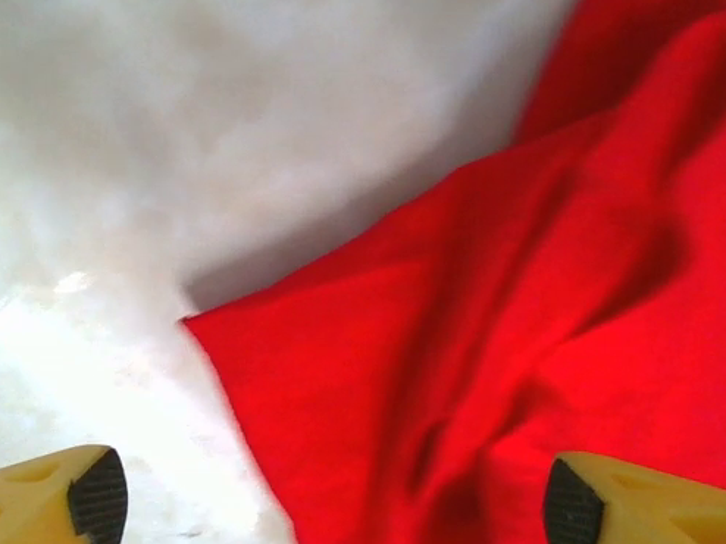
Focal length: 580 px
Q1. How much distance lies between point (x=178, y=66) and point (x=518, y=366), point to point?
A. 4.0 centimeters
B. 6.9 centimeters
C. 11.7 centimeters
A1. C.

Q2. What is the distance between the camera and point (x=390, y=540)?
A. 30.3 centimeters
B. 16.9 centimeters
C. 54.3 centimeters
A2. B.

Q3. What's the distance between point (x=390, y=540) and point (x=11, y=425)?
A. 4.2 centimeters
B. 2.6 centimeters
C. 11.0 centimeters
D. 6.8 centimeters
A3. C.

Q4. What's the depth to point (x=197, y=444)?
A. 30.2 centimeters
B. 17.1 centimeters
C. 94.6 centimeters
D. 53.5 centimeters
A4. B.

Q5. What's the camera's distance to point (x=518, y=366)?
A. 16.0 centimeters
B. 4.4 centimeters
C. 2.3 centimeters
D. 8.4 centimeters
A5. A.

